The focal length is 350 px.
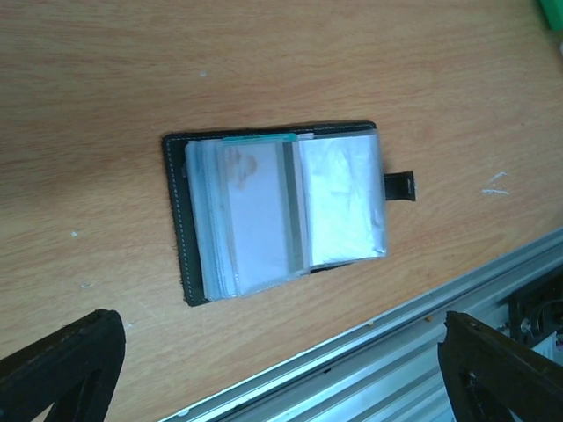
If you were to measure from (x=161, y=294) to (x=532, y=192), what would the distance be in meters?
0.394

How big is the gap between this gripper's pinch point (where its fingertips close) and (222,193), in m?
0.117

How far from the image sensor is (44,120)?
0.557 ft

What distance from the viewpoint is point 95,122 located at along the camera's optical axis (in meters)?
0.180

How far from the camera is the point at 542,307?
38.0cm

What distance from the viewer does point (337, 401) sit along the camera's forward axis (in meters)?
0.274

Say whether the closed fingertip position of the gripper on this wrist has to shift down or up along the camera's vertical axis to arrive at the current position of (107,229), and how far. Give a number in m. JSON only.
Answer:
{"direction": "up", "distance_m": 0.022}

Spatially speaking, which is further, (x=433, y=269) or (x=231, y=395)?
(x=433, y=269)

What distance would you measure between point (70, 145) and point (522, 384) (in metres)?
0.200

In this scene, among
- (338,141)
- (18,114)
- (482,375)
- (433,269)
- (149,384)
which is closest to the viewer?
(482,375)

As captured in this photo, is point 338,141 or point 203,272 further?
point 338,141

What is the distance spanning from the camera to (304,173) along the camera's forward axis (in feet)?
0.753

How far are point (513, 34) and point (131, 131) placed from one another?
1.196 feet

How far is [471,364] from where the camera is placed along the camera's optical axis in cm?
7.8

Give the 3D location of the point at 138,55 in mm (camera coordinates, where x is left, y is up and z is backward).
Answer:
(76, 83, -186)

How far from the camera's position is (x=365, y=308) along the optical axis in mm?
278

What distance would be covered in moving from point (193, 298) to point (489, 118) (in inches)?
12.40

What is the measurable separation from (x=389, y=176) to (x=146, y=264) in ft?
0.600

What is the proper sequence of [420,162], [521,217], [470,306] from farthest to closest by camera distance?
[521,217] → [470,306] → [420,162]

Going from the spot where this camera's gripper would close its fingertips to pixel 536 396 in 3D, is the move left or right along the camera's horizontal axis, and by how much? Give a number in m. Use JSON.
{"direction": "right", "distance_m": 0.044}

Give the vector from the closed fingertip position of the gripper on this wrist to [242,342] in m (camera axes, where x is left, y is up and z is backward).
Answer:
(0.025, -0.056, -0.136)

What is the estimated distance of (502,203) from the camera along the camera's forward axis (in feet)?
1.152

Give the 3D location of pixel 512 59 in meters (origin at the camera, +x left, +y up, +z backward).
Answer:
(-0.230, 0.147, -0.336)

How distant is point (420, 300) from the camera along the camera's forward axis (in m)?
0.312

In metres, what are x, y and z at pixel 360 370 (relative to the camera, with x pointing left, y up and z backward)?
(-0.067, -0.134, -0.283)

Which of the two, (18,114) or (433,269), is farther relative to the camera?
(433,269)

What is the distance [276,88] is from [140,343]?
0.178m
